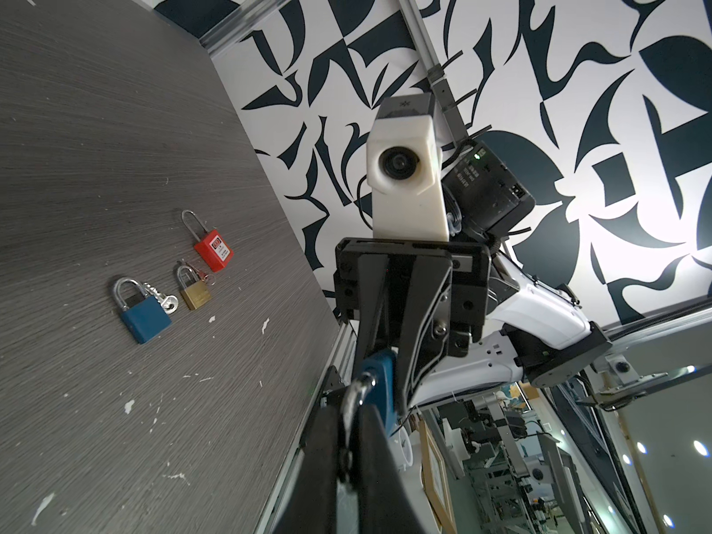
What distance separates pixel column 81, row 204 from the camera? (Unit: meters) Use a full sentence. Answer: Measured from the camera, pixel column 81, row 204 is 0.284 metres away.
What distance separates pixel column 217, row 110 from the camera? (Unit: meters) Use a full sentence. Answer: Measured from the camera, pixel column 217, row 110 is 0.613 metres away.
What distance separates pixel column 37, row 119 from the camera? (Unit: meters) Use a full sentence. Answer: Measured from the camera, pixel column 37, row 119 is 0.272 metres away.
